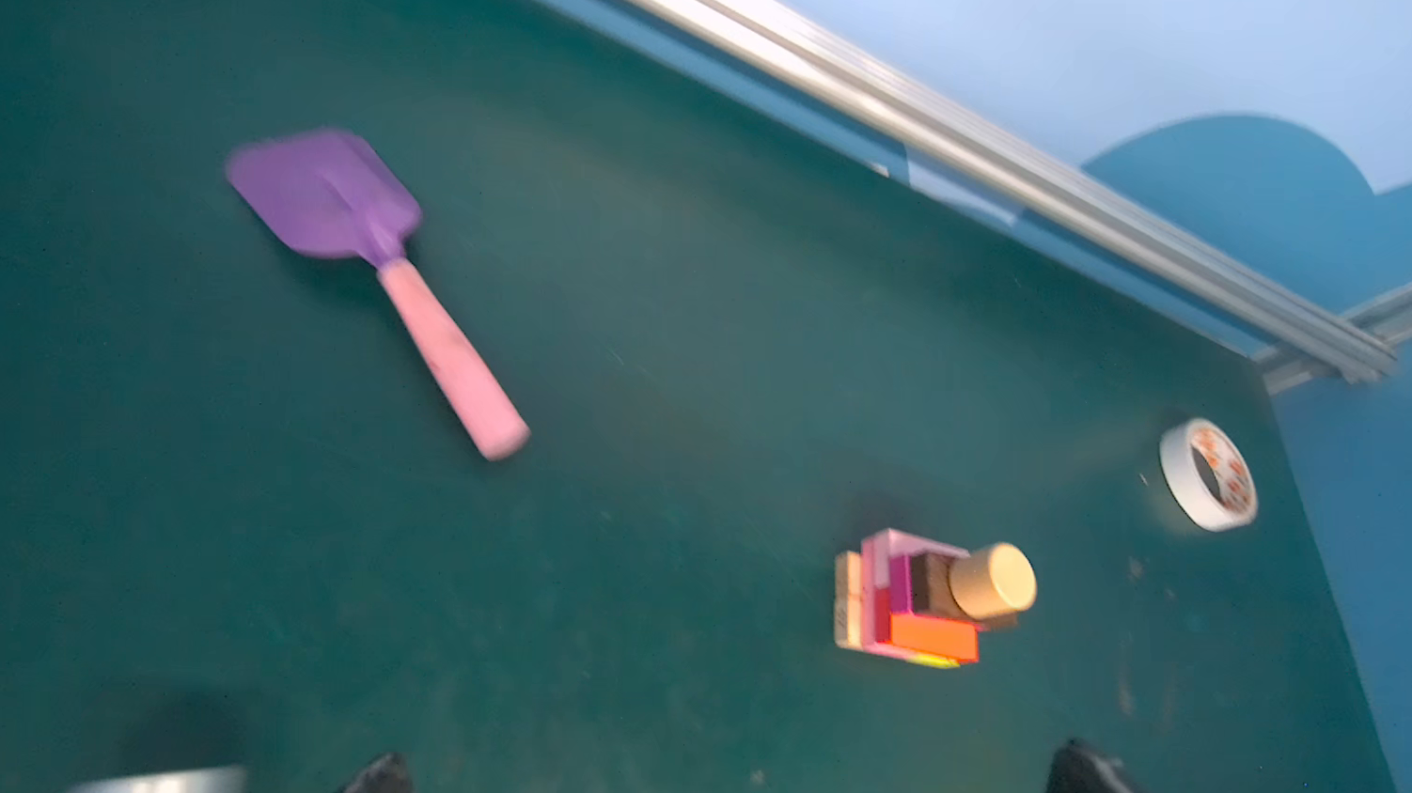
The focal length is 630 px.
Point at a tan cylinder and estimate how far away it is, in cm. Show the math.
Position in the image: (990, 578)
Edge pixels: (950, 592), (1032, 571)
Size in pixels = √((1032 − 950)² + (592 − 571)²) = 85 px
True size ≈ 4.0 cm
Distance from the camera = focal length × true size / size in pixels = 630 × 4.0 / 85 = 29.6 cm
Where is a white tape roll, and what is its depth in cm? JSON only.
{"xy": [1203, 460], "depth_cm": 60.8}
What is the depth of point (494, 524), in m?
0.313
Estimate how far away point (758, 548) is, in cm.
36.9
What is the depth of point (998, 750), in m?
0.388
